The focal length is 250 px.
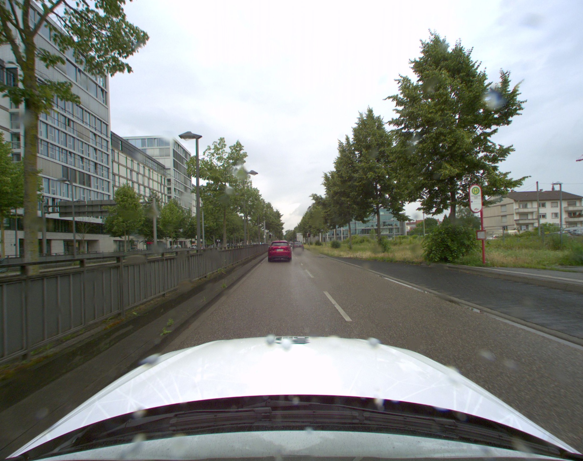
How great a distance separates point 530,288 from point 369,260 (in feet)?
35.9

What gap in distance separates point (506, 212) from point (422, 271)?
252ft

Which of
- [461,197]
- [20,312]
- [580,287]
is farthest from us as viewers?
[461,197]

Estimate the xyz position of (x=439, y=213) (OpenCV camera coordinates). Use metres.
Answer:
(8.33, -0.95, 14.71)

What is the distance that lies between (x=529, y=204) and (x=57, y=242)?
104305 mm

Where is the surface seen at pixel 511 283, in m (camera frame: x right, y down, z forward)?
(6.62, 1.59, 7.83)

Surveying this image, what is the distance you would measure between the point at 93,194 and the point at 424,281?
198 feet

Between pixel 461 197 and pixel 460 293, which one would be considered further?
pixel 461 197

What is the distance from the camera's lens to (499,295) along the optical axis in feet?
21.2

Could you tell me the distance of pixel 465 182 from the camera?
1363 cm

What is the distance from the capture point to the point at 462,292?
23.1 ft

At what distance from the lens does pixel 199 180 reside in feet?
26.5

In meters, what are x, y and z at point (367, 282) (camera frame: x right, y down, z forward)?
(2.73, 1.87, 9.22)

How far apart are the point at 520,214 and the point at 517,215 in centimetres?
113

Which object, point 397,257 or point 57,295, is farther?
point 397,257

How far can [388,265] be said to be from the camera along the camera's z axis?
1441 centimetres

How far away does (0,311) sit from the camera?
216cm

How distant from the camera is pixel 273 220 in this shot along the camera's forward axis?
50760 mm

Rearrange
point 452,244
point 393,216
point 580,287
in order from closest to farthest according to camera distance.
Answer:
point 580,287 < point 452,244 < point 393,216

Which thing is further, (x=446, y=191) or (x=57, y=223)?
(x=57, y=223)

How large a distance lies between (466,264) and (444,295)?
5981 mm

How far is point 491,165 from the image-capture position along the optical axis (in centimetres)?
1177

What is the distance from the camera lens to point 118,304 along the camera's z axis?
374 cm
